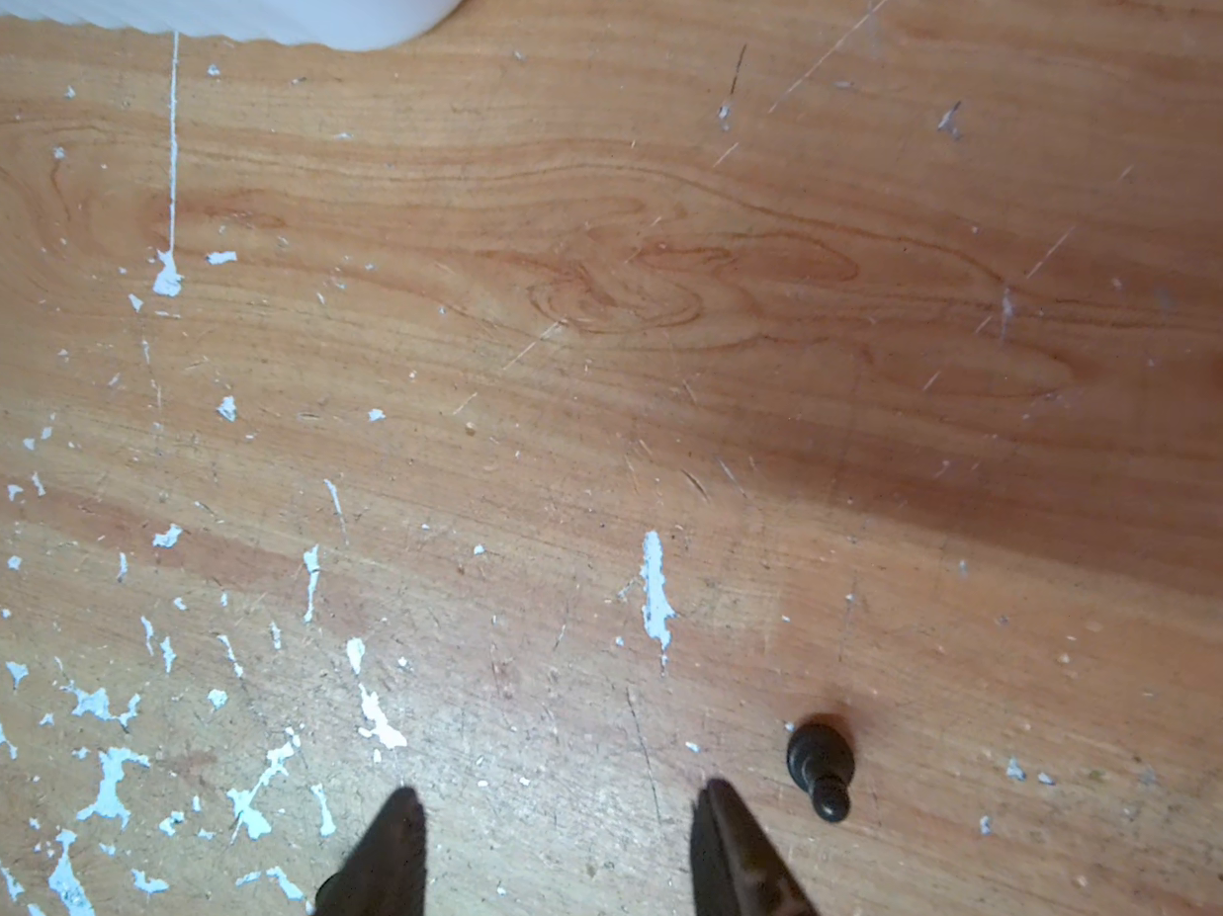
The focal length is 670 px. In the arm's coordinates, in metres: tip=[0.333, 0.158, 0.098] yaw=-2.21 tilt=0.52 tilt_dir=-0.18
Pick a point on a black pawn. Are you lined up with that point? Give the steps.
Black pawn: at (818, 746)
Where the gripper would land: (645, 644)
Offset right in the image ≈ 0.042 m
Offset up in the image ≈ -0.018 m
Image right, in the arm's axes = (cos(yaw), sin(yaw)) = (cos(-2.21), sin(-2.21)) = (-0.597, -0.803)
Image up, in the arm's axes = (-sin(yaw), cos(yaw)) = (0.803, -0.597)
Move = offset right × image right + offset up × image up = 0.042 × (-0.597, -0.803) + (-0.018) × (0.803, -0.597) = (-0.040, -0.023) m
New position = tip + move = (0.333, 0.158) + (-0.040, -0.023) = (0.293, 0.135) m
Distance to move = √((-0.040)² + (-0.023)²) = 0.046 m
Lined up (within 0.02 m)? 0.046 ≥ 0.02, so no
